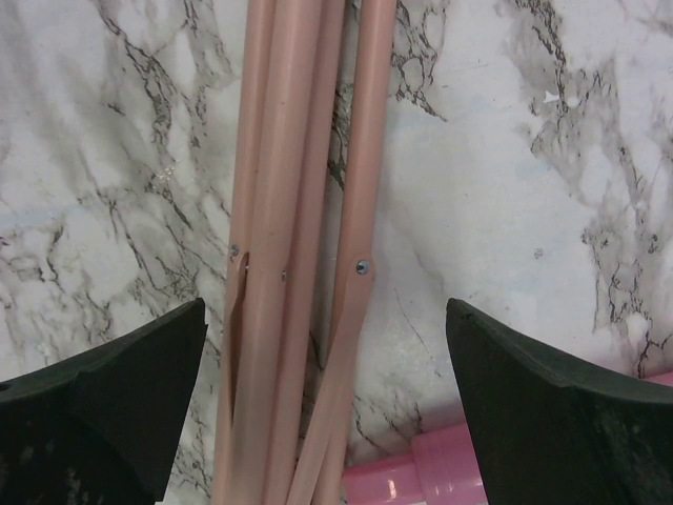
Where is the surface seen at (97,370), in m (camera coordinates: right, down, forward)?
(-0.050, 0.024, 0.084)

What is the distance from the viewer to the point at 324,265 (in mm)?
185

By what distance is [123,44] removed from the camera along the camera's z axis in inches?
6.65

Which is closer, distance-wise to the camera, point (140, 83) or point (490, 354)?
point (490, 354)

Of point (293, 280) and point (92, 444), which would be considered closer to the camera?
point (92, 444)

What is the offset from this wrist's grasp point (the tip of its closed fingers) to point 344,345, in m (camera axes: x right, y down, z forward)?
(0.008, 0.017, 0.017)

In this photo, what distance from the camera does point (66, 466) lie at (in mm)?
73

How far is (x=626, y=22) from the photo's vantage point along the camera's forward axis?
163 millimetres

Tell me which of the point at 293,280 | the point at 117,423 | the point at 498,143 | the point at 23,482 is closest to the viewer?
the point at 23,482

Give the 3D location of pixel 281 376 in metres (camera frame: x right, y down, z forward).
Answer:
(-0.022, 0.046, 0.157)

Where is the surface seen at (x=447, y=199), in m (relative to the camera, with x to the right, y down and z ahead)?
(0.047, -0.024, 0.179)

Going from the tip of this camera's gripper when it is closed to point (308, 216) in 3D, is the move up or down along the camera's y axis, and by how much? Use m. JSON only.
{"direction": "up", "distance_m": 0.034}

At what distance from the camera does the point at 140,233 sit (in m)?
0.185

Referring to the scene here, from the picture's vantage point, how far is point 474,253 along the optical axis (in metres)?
0.183

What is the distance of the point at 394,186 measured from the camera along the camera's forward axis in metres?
0.178

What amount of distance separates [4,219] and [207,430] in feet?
0.448

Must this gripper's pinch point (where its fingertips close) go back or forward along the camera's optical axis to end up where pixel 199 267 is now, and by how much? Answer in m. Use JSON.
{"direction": "forward", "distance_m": 0.038}

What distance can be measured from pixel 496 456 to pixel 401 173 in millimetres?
115

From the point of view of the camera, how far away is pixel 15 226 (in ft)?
0.609

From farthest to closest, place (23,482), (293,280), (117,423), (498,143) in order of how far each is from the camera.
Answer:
(498,143) → (293,280) → (117,423) → (23,482)

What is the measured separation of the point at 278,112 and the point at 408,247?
0.280 ft

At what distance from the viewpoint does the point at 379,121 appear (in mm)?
158

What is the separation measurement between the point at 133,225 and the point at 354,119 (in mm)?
109

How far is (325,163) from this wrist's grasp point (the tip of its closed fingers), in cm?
5.4

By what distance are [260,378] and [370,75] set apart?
0.117m

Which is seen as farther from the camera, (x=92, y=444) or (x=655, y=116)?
(x=655, y=116)
